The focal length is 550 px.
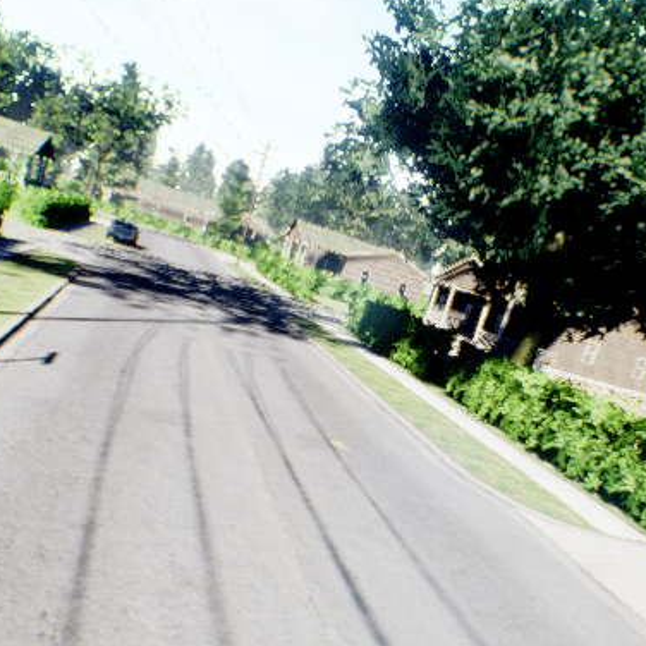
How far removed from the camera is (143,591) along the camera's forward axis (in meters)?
5.07

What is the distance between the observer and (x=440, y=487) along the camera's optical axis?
984cm

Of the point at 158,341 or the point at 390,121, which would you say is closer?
the point at 158,341

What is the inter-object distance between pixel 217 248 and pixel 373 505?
73.7 m

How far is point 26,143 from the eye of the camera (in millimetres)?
54841

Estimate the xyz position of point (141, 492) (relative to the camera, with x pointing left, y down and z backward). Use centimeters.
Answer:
(219, 211, -691)

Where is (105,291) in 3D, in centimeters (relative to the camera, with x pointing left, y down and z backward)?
(752, -100, -2072)

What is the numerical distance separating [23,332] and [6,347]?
57.0 inches

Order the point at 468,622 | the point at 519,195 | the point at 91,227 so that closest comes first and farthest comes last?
1. the point at 468,622
2. the point at 519,195
3. the point at 91,227

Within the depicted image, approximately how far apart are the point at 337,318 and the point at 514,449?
2251 centimetres

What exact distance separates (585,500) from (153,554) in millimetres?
9378

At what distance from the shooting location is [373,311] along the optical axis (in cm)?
2631

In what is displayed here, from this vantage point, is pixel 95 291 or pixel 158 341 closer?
pixel 158 341

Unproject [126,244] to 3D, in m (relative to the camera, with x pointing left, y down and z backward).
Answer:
(14.10, -5.48, -43.20)

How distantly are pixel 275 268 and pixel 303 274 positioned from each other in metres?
8.82

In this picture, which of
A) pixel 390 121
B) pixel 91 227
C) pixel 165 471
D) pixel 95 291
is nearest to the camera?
pixel 165 471

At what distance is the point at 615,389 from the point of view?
37139 mm

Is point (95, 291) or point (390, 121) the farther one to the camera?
point (95, 291)

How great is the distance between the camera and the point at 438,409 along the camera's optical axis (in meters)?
16.3

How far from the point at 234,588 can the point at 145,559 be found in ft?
3.09

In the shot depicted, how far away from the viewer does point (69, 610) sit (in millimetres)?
4620

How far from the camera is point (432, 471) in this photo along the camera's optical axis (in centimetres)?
1067

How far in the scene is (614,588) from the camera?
745 cm
